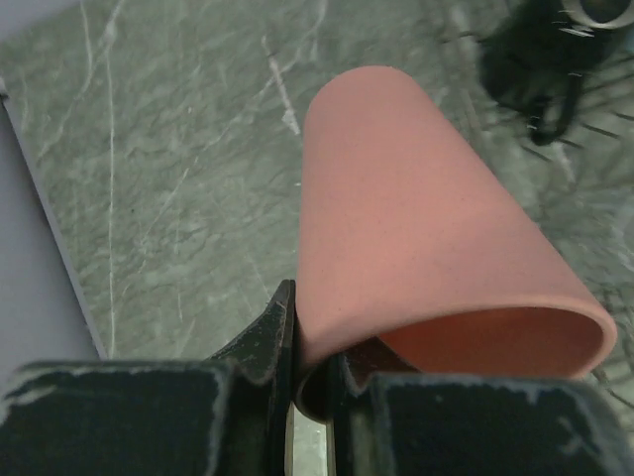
distance the spot at pixel (315,256) to the spot at pixel (538,141) (centimetres): 31.1
measured depth of the spot at pixel (315,256) (centimetres): 10.6
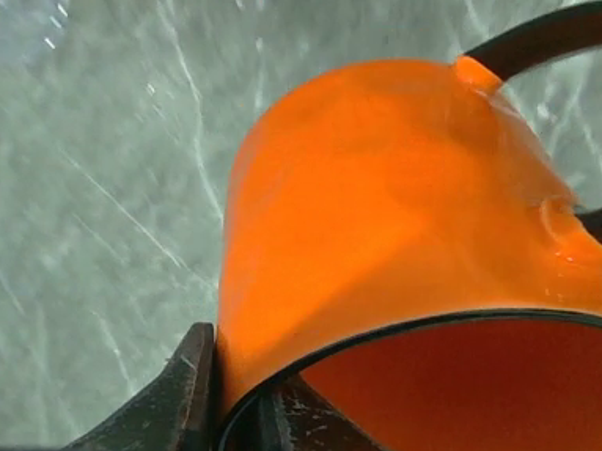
distance the spot at pixel (574,319) to the spot at pixel (445,316) (centimetres): 1.9
measured depth of the spot at pixel (381,134) (centimetres): 12.3
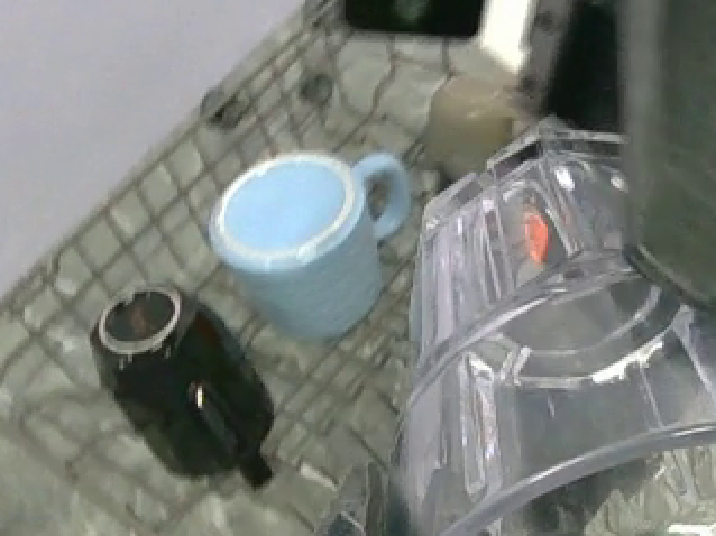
distance the spot at pixel (672,108) to the spot at pixel (97,281) (centimetres): 62.9
measured depth of the spot at pixel (672,108) (centimetres): 11.5
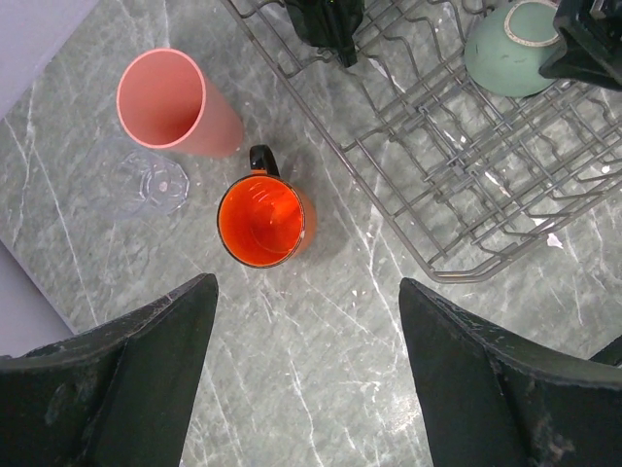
distance the spot at pixel (190,436) to the spot at pixel (117,152) (centimetres): 37.1
measured depth of the spot at pixel (464,437) (centimetres): 8.3
